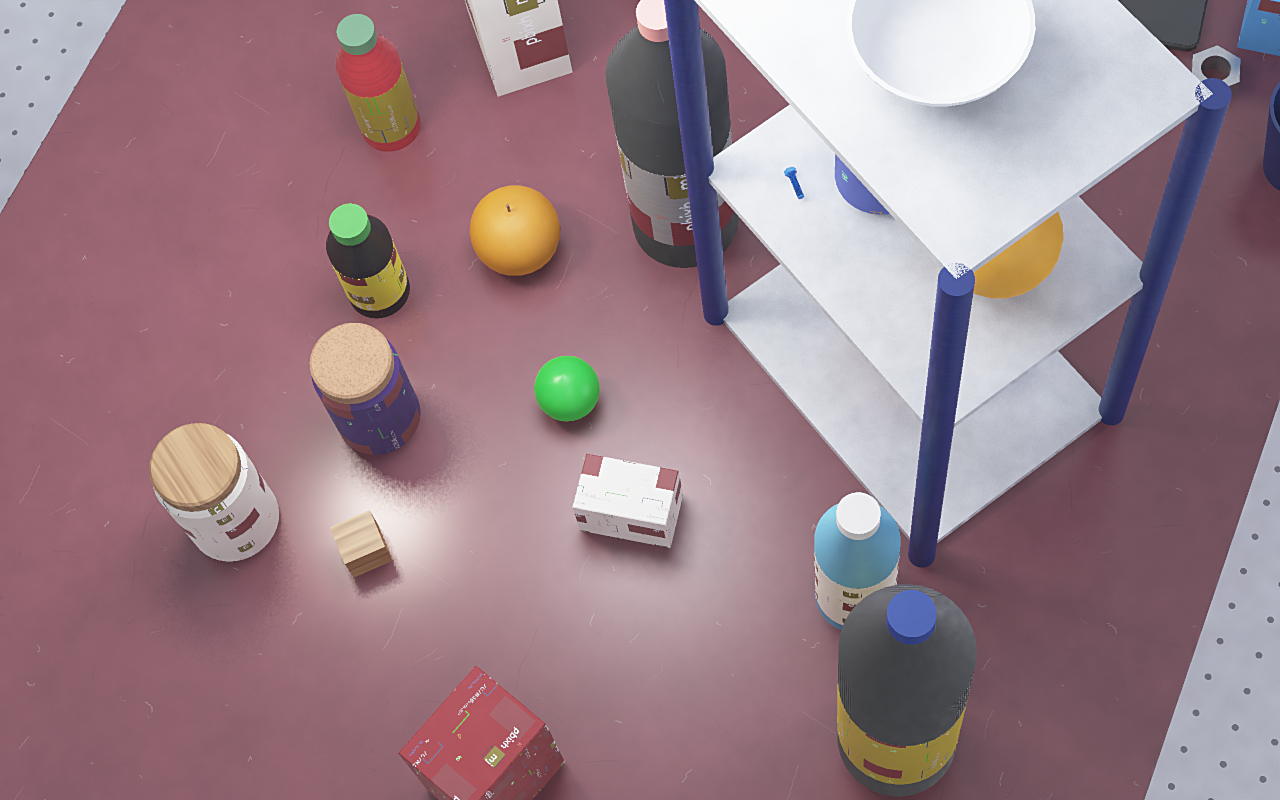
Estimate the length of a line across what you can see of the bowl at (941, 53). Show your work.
Actual size ≈ 10.0 cm
Edge pixels: (853, 53), (1028, 53)
Size in pixels = 1028 - 853 = 175 px
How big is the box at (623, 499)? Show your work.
Actual size ≈ 7.8 cm
Edge pixels: (577, 490), (678, 510)
Size in pixels = √((678 - 577)² + (510 - 490)²) = 103 px
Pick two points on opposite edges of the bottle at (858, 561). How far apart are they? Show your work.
Actual size ≈ 5.8 cm
Edge pixels: (815, 561), (898, 561)
Size in pixels = 898 - 815 = 83 px
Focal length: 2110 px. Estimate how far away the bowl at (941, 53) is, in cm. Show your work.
Depth = focal length × actual size / size in pixels = 2110 × 10.0 / 175 = 120.6 cm
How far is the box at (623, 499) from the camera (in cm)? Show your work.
Depth = focal length × actual size / size in pixels = 2110 × 7.8 / 103 = 159.8 cm
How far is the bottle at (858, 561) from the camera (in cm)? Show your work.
Depth = focal length × actual size / size in pixels = 2110 × 5.8 / 83 = 147.4 cm
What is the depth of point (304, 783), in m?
1.592
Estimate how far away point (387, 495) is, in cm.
167.8
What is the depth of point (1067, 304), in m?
1.428
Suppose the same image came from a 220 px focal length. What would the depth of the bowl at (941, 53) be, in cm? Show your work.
Depth = focal length × actual size / size in pixels = 220 × 10.0 / 175 = 12.6 cm
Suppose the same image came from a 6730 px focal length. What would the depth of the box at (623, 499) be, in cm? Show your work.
Depth = focal length × actual size / size in pixels = 6730 × 7.8 / 103 = 509.7 cm
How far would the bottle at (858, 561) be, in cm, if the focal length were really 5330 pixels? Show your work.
Depth = focal length × actual size / size in pixels = 5330 × 5.8 / 83 = 372.5 cm
